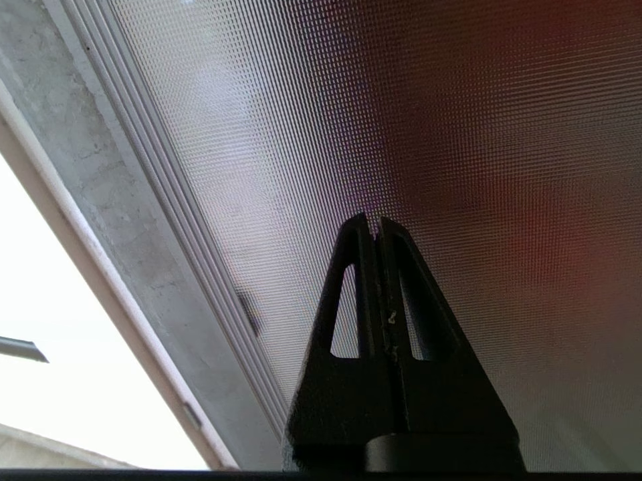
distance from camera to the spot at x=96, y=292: 92.6 cm
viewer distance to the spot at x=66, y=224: 85.9 cm
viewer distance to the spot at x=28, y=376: 137.6 cm
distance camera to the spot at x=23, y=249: 92.8 cm
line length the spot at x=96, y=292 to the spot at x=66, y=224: 15.8 cm
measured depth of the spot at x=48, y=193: 82.8 cm
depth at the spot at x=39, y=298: 102.7 cm
